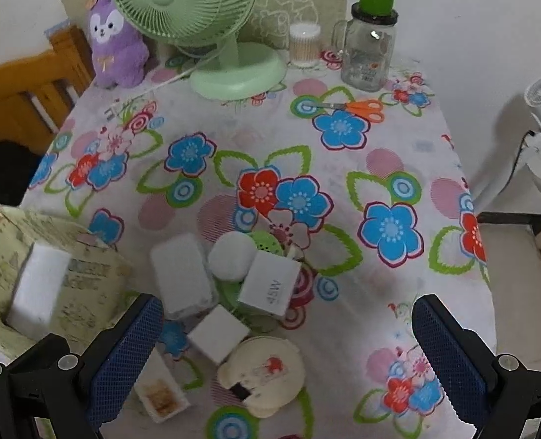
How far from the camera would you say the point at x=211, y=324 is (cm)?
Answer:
27.1 centimeters.
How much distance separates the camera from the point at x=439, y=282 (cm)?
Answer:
30.0 centimeters.
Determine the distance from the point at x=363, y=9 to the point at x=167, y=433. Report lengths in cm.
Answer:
58.8 centimeters.
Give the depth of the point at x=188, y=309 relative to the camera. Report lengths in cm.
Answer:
28.4 centimeters.
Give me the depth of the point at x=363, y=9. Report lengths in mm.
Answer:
352 millimeters.
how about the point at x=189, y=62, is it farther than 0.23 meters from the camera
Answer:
Yes.
